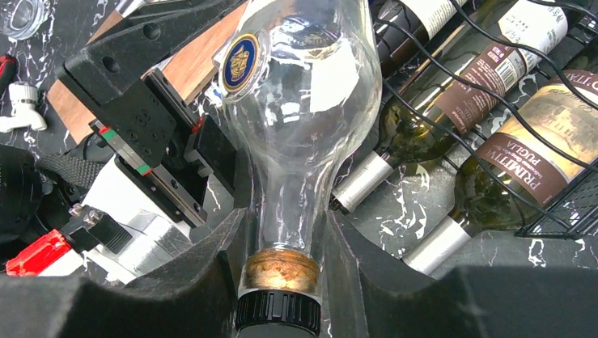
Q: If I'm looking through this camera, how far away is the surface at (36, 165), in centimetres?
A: 20.1 centimetres
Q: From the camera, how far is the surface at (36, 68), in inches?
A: 23.8 inches
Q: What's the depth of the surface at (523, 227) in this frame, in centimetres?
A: 32.9 centimetres
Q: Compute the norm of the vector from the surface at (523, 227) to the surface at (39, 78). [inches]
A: 29.4 inches
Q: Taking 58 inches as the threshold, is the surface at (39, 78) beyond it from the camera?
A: no
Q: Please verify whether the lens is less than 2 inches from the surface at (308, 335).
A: no
